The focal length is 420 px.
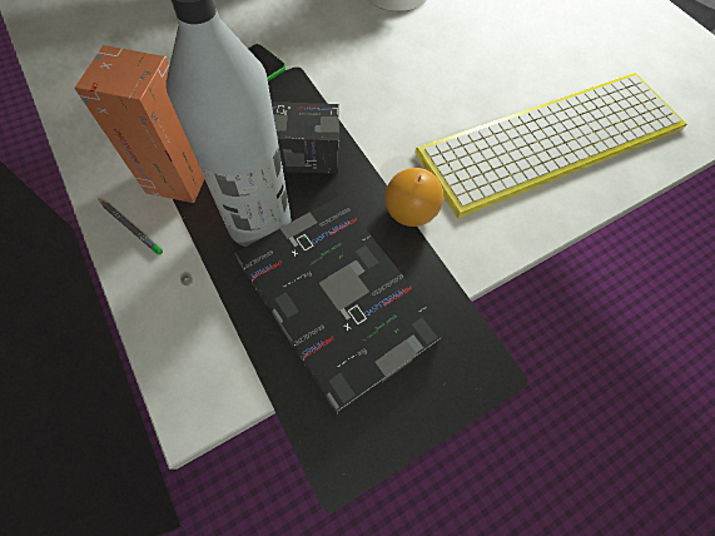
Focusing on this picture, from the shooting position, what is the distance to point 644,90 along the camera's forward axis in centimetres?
71.9

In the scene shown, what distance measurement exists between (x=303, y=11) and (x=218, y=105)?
1.799ft

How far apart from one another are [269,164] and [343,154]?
22.2 cm

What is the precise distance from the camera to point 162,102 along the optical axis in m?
0.472

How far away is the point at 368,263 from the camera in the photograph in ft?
1.751

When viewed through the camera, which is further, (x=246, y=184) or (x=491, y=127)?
(x=491, y=127)

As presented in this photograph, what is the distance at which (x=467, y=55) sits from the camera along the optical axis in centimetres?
76.1

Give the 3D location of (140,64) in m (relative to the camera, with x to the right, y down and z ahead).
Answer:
(-0.230, -0.216, 0.454)

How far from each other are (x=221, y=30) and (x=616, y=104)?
651 mm

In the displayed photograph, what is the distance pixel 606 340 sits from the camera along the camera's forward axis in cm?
132.5

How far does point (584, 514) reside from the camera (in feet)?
3.635

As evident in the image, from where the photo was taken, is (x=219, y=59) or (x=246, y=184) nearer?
(x=219, y=59)

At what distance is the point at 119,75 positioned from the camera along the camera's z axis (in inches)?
17.55

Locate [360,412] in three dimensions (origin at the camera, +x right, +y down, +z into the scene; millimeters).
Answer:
(3, 167, 484)

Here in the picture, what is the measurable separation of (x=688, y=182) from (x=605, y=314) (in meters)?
0.707

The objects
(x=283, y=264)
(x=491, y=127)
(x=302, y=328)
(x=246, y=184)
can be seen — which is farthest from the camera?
(x=491, y=127)

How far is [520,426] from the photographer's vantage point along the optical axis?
1198 millimetres

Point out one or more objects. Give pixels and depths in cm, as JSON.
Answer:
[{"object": "bottle", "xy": [226, 115], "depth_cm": 36.2}, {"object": "book", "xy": [339, 302], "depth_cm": 50.9}, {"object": "box", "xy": [142, 120], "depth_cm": 46.0}]
